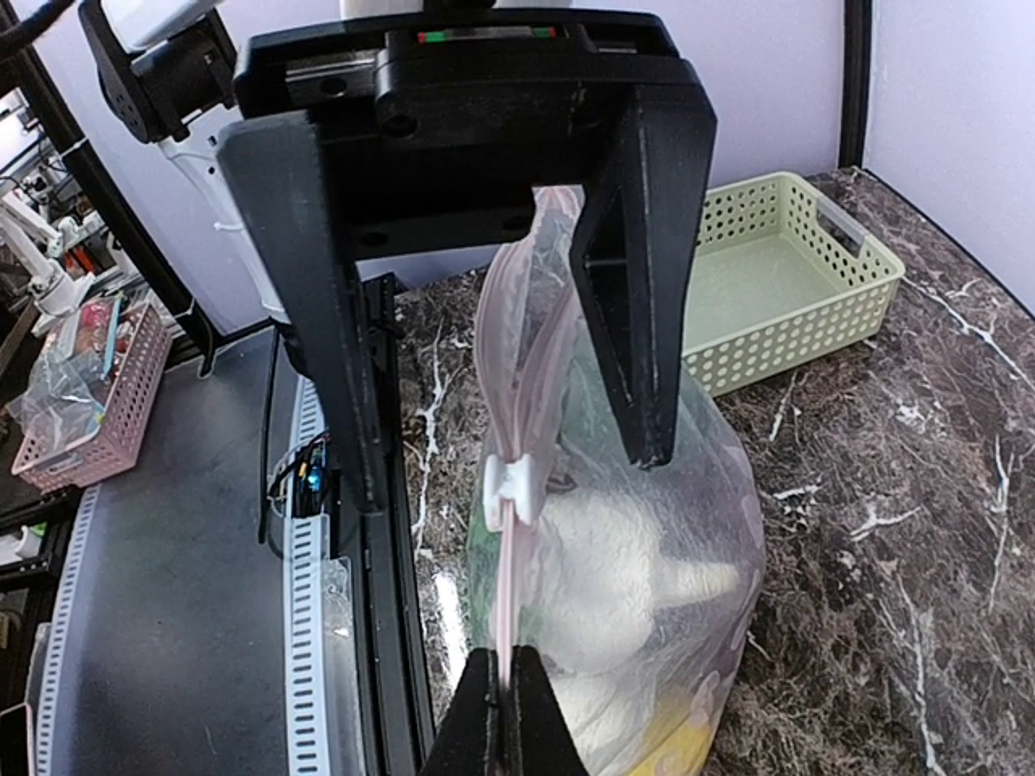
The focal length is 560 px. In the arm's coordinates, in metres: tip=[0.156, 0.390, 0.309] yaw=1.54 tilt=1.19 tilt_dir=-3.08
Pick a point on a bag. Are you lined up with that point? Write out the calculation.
Bag: pixel (616, 566)
Where the gripper would land if it went straight down: (608, 758)
Offset right in the picture ≈ 0.021 m
Offset up in the picture ≈ 0.063 m
Picture right, in the arm's axes = (cos(yaw), sin(yaw)) = (cos(1.54), sin(1.54)) = (0.031, 1.000)
Picture up, in the arm's axes = (-sin(yaw), cos(yaw)) = (-1.000, 0.031)
Move = offset right × picture right + offset up × picture up = 0.021 × (0.031, 1.000) + 0.063 × (-1.000, 0.031) = (-0.062, 0.023) m
New position = tip + move = (0.156, 0.390) + (-0.062, 0.023) = (0.094, 0.413) m
Distance to move = √((-0.062)² + 0.023²) = 0.066 m
Lined up (within 0.02 m)? 0.066 ≥ 0.02, so no
